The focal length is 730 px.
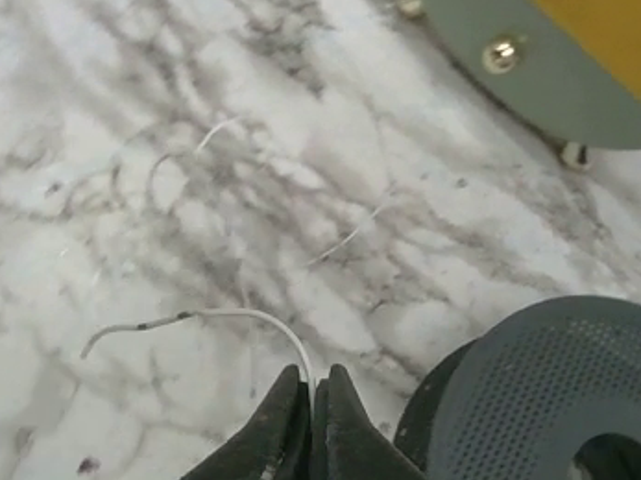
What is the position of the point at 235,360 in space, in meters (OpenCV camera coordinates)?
(-0.046, 0.066, 0.392)

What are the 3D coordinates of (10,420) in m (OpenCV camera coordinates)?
(-0.153, 0.089, 0.358)

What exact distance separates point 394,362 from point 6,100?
267 millimetres

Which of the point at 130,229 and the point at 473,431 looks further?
the point at 130,229

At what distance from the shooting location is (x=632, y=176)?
50.0cm

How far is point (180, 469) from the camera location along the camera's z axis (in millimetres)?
365

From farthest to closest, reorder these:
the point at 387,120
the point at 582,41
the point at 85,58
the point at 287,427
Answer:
the point at 387,120 → the point at 85,58 → the point at 582,41 → the point at 287,427

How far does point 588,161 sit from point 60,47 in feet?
1.138

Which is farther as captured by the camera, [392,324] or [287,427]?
[392,324]

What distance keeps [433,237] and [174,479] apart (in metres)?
0.207

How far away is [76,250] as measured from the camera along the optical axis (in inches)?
15.65

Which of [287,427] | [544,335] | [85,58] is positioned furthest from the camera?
[85,58]

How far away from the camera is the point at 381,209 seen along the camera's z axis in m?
0.447

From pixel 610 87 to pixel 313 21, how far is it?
19.7 cm

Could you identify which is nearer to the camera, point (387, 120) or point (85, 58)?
point (85, 58)

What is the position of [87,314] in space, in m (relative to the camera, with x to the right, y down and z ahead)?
(-0.123, 0.040, 0.385)

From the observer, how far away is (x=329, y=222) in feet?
1.433

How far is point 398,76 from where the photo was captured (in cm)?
48.9

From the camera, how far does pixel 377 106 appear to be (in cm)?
47.6

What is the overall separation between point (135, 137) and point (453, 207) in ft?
0.649

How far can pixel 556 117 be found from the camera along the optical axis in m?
0.450

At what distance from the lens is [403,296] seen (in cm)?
42.8

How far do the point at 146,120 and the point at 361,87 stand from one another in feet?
0.455
